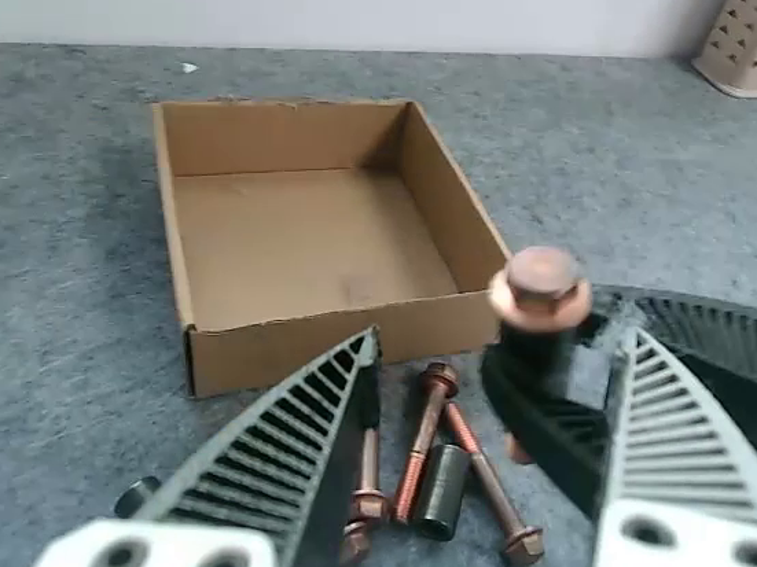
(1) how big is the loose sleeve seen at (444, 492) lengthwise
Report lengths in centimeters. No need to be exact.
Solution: 4 cm.
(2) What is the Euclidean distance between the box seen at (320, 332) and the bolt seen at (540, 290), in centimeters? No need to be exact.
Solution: 15 cm.
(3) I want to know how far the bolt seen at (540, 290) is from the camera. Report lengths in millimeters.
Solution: 121 mm.
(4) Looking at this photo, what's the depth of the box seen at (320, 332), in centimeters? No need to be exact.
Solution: 26 cm.
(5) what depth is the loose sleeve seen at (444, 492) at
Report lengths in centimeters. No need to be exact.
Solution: 24 cm.
